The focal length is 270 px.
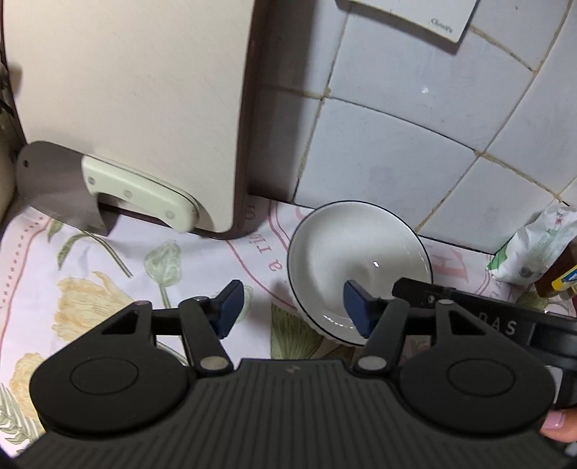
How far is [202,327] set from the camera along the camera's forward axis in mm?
80

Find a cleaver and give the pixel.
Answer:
(57, 184)

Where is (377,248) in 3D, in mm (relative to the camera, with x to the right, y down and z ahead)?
(74, 21, 224)

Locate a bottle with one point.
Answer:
(556, 274)

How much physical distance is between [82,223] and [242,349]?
19.3cm

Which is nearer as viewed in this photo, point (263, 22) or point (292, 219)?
point (263, 22)

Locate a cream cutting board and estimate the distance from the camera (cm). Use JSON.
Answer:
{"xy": [126, 101], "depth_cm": 14.5}

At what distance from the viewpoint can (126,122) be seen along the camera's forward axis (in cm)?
15.7

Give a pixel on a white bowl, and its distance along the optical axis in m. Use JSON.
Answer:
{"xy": [360, 260], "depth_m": 0.229}

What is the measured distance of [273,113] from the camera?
7.88 inches

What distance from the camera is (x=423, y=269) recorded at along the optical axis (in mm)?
199

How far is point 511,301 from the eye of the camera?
25.7 cm

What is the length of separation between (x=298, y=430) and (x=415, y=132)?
214 millimetres

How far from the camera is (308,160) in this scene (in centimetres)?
23.7

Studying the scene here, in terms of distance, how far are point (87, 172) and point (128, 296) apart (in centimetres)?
11.1

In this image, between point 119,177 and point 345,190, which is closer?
point 119,177

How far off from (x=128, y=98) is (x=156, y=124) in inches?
1.17

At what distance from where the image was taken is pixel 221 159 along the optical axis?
0.579 feet

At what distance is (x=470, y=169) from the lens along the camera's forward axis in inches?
8.14

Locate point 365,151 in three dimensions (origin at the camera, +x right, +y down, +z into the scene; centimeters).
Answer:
(6.3, -6.1, 21.8)

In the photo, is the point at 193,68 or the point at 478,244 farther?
the point at 478,244
